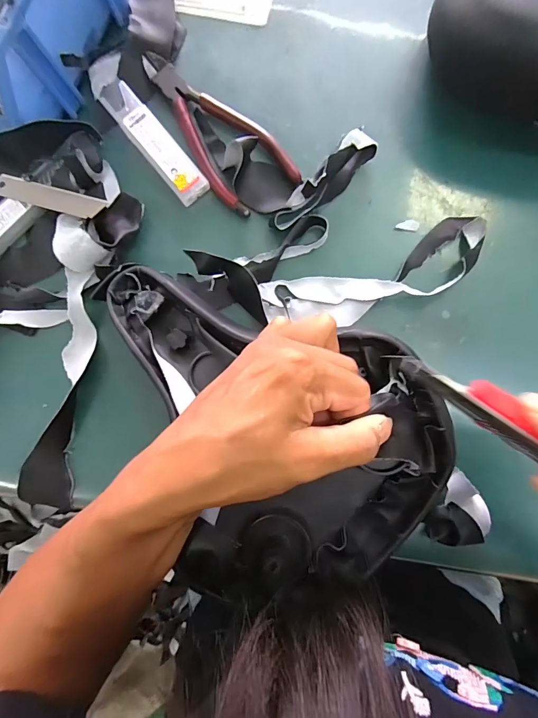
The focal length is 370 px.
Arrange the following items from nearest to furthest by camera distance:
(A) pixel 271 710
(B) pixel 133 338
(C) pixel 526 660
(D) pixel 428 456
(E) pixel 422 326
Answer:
(A) pixel 271 710 < (D) pixel 428 456 < (B) pixel 133 338 < (E) pixel 422 326 < (C) pixel 526 660

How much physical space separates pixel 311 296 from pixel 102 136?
0.215 meters

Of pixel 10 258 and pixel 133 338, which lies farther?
pixel 10 258

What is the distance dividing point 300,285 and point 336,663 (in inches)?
8.78

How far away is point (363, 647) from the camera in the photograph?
15.9cm

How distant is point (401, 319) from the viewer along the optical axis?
0.279 meters

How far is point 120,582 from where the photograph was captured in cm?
18.1

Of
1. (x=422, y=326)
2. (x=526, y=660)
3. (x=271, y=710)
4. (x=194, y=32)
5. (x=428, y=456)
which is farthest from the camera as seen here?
(x=526, y=660)

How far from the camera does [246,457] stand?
0.151m

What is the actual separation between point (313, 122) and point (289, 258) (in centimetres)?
11.4

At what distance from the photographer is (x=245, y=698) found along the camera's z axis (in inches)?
5.38

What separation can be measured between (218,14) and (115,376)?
31.2 centimetres

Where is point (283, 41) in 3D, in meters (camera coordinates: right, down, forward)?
(0.012, -0.257, 0.301)

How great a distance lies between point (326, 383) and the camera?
0.167 meters

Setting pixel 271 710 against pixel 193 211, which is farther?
pixel 193 211

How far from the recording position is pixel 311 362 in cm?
16.6

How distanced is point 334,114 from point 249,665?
1.161 feet

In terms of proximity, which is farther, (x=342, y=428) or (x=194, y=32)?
(x=194, y=32)

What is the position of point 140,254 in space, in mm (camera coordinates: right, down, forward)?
(-102, -83, 297)

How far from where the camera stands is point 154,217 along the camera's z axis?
0.989 feet

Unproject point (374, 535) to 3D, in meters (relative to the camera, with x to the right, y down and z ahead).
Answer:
(0.066, 0.110, 0.232)

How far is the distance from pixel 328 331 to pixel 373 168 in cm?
16.9

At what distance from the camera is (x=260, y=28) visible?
12.00 inches
